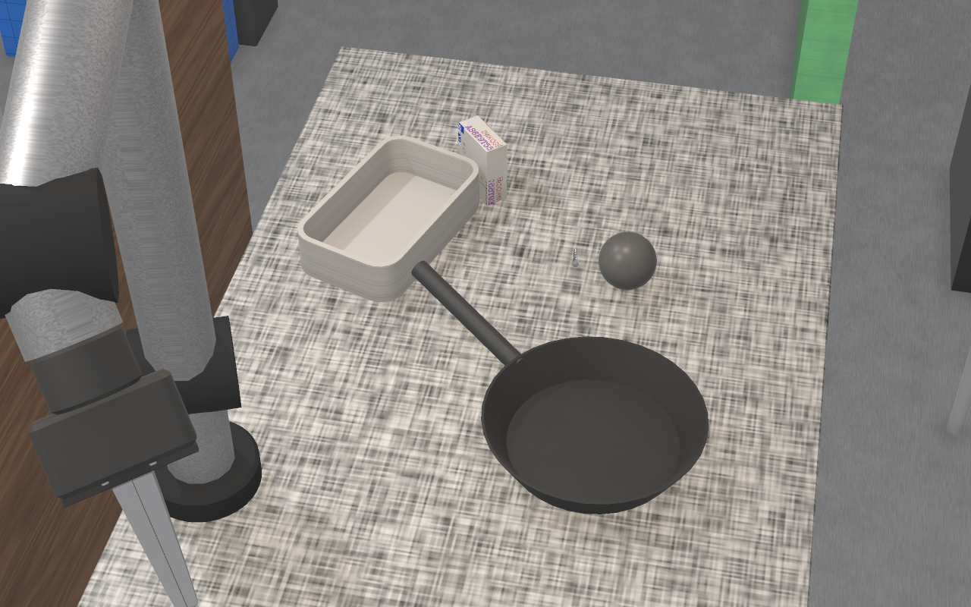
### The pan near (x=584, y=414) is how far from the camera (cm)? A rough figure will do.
175 cm.

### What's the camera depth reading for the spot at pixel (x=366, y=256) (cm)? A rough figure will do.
194 cm.

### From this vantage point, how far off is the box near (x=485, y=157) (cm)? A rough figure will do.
196 cm.

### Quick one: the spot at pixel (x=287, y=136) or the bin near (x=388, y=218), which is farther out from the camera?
The spot at pixel (x=287, y=136).

